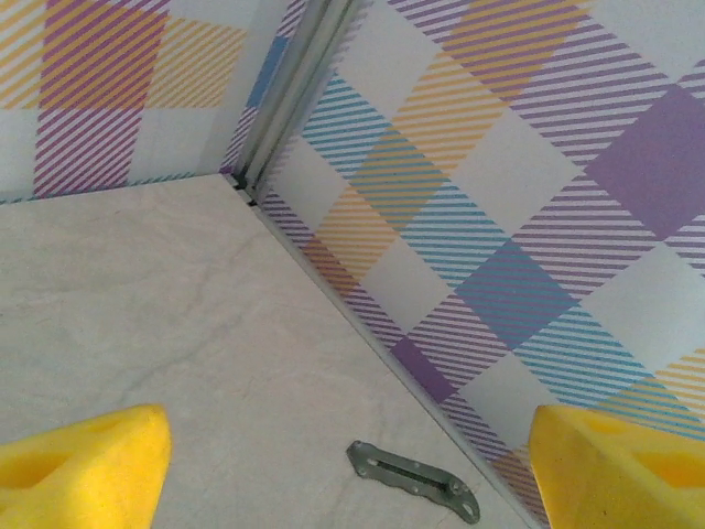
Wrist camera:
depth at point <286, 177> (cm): 56.3
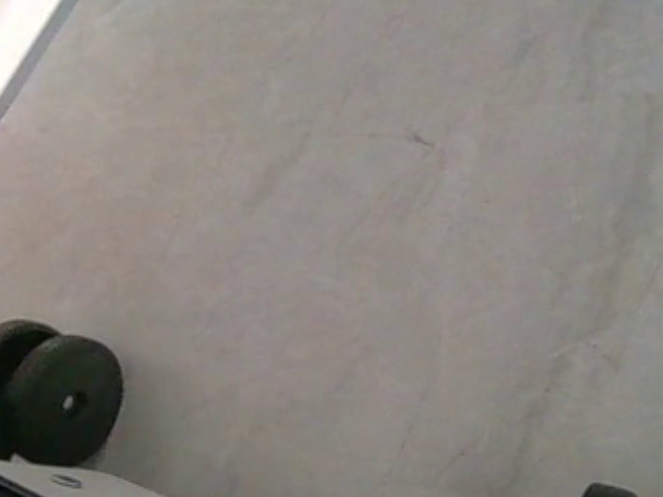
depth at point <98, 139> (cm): 41.8
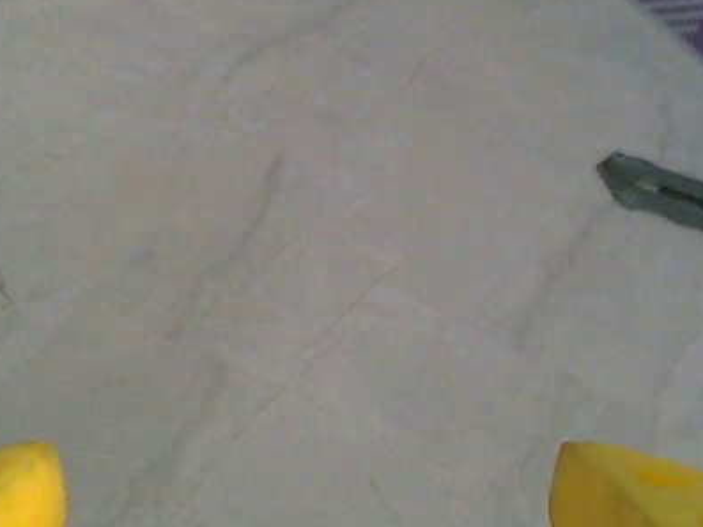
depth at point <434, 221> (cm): 30.6
